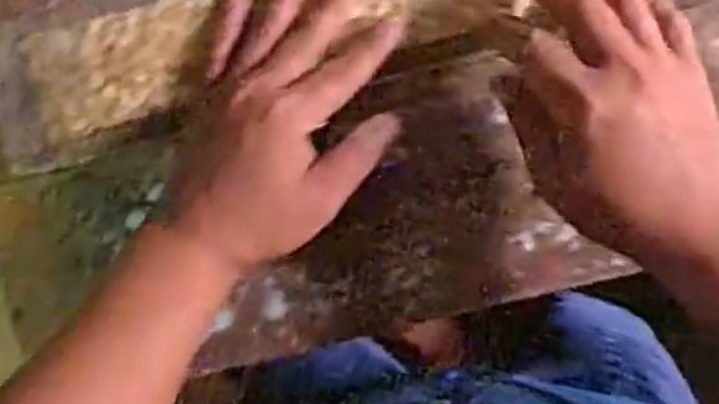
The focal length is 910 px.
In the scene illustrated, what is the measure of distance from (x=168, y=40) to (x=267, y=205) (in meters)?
0.121

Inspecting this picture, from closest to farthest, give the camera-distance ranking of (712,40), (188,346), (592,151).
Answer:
(592,151)
(188,346)
(712,40)

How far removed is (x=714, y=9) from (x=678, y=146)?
15.1cm

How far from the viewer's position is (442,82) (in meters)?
0.535

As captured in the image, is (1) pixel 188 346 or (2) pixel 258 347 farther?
(2) pixel 258 347

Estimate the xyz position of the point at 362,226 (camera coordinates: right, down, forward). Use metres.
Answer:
(0.002, 0.015, 0.547)

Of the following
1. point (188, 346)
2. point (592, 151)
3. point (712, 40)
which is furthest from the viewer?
point (712, 40)

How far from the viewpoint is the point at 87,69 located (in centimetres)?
51.6

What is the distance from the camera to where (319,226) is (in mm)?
478

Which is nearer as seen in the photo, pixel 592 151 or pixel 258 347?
pixel 592 151

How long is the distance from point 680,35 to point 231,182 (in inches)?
9.32

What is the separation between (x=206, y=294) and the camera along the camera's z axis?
463 mm

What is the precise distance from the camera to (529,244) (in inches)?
21.32

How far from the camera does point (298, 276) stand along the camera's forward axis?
1.799ft

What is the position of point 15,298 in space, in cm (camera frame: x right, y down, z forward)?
(-21.4, 5.9, 57.7)

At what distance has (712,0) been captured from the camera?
0.518 metres

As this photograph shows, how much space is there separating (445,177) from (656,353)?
1.034 ft

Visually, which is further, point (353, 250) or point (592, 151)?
point (353, 250)

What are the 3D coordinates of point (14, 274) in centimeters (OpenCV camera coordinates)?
(-21.3, 4.4, 57.2)

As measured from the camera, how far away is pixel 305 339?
56.1cm

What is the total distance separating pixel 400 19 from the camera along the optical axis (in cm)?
48.5

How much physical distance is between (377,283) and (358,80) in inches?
5.44

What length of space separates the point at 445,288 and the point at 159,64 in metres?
0.214
